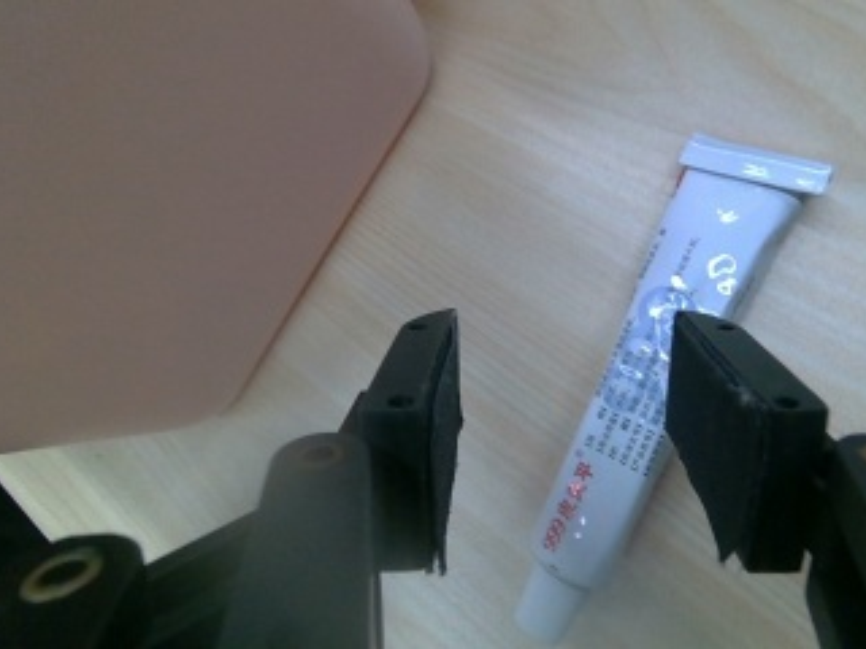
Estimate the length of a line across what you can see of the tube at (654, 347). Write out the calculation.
Actual size ≈ 11.1 cm
Edge pixels: (537, 557), (764, 151)
Apparent size = √((764 − 537)² + (557 − 151)²) = 465 px
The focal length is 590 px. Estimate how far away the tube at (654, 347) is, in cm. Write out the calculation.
Distance = focal length × actual size / apparent size = 590 × 11.1 / 465 = 14.1 cm
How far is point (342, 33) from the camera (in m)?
0.13
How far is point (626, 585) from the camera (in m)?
0.15
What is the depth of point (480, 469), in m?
0.16
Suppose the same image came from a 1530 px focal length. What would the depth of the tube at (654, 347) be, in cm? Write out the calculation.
Distance = focal length × actual size / apparent size = 1530 × 11.1 / 465 = 36.5 cm
